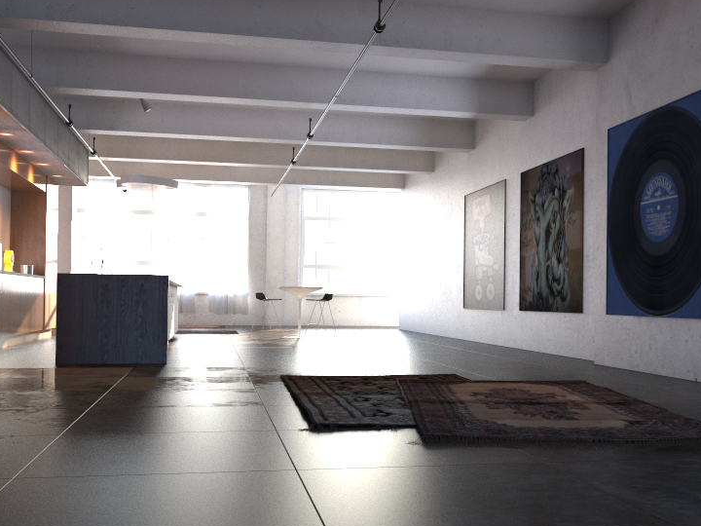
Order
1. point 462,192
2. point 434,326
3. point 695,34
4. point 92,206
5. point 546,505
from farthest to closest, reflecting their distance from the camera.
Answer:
1. point 92,206
2. point 434,326
3. point 462,192
4. point 695,34
5. point 546,505

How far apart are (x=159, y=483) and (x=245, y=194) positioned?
805 inches

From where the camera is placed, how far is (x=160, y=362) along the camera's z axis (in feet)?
31.0

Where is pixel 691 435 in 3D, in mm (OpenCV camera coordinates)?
(1771, 896, 4363)

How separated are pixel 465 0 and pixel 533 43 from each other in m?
0.95

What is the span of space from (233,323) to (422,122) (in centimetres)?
981

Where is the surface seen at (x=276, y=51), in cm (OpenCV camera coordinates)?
(-96, -278, 1147)

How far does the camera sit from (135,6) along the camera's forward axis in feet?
29.6

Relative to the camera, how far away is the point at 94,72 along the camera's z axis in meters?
11.7

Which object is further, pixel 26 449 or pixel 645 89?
pixel 645 89

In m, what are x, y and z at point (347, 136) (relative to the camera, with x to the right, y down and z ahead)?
(-0.06, -2.21, 15.22)

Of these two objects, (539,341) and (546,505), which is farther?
(539,341)

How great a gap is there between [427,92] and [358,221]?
11.8 m

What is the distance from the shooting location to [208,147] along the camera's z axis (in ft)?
58.1

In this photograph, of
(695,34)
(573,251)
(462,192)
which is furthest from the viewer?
(462,192)

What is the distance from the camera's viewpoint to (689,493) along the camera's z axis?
10.4 ft

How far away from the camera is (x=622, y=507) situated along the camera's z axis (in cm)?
295

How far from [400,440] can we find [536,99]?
363 inches

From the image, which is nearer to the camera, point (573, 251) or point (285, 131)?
point (573, 251)

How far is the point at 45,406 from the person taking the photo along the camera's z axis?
5.66 meters

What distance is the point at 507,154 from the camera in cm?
1379

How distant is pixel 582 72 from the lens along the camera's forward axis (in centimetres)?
1101

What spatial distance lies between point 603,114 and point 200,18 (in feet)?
15.2
